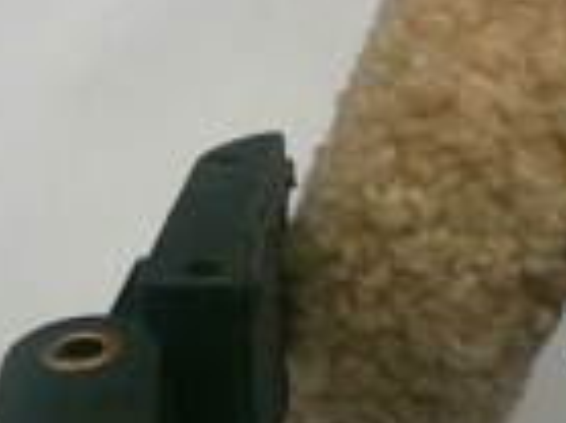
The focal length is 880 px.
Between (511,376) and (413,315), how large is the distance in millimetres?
14

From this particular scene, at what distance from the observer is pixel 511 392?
0.100 metres

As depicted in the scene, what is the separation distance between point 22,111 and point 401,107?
207 millimetres

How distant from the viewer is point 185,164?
9.99 inches

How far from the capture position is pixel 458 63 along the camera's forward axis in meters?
0.095

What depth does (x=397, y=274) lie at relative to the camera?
9.8cm

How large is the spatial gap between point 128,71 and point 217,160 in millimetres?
192

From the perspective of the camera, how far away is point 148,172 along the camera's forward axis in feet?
0.827

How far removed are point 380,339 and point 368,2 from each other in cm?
23.4

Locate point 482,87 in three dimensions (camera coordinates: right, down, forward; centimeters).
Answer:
(2.2, -1.3, 9.4)

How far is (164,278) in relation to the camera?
8.3cm

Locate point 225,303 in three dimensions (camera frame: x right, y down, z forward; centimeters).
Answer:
(-0.5, 0.8, 8.1)

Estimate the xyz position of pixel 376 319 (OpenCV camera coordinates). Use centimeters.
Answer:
(1.1, 1.2, 9.9)

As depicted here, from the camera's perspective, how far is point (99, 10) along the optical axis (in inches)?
12.92

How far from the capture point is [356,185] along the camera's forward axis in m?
0.098

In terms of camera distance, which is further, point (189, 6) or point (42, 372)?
point (189, 6)

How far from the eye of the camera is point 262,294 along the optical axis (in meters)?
0.089

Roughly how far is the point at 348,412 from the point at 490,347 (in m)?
0.019
